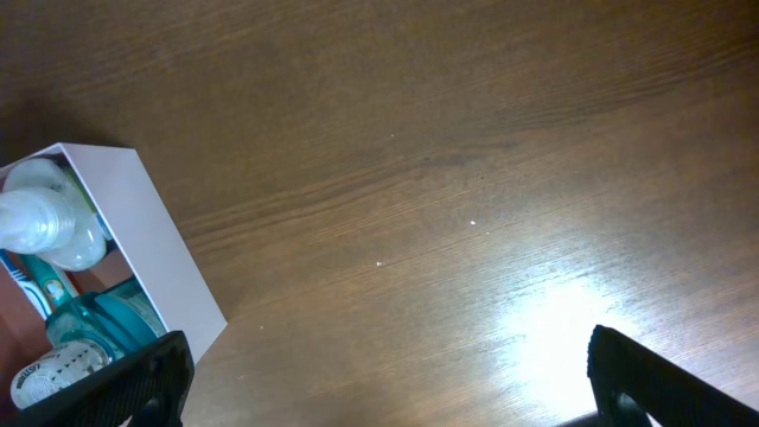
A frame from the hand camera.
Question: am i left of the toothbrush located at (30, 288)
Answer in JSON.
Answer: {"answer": false}

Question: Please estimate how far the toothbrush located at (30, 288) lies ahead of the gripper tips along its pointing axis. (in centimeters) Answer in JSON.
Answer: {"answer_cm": 21.1}

